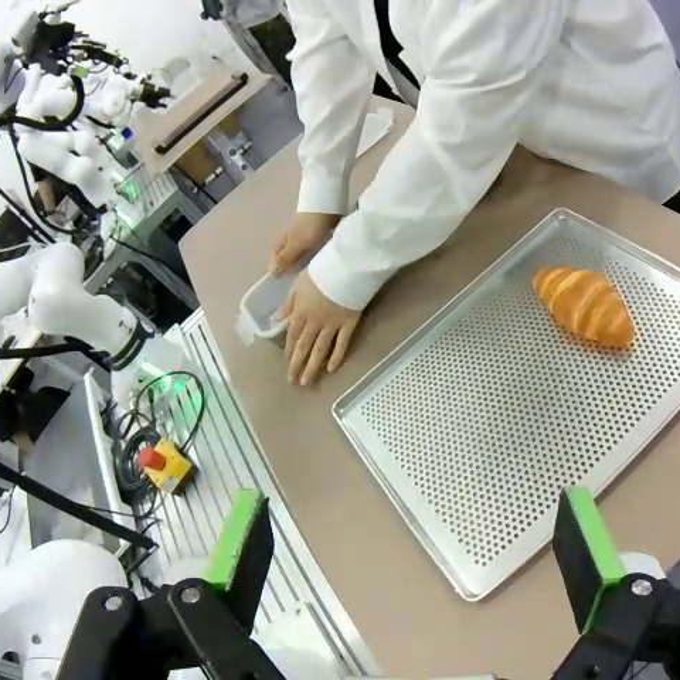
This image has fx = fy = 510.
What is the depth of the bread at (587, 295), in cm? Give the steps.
Actual span ≈ 7.0 cm
Opposite edges: (574, 333), (596, 273)
Span in the image = √((596 - 574)² + (333 - 273)²) = 64 px
Distance from the camera = focal length · actual span / span in the image = 510 · 7.0 / 64 = 55.8 cm
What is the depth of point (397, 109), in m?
1.036
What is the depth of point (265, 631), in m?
0.649
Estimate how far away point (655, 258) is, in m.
0.547
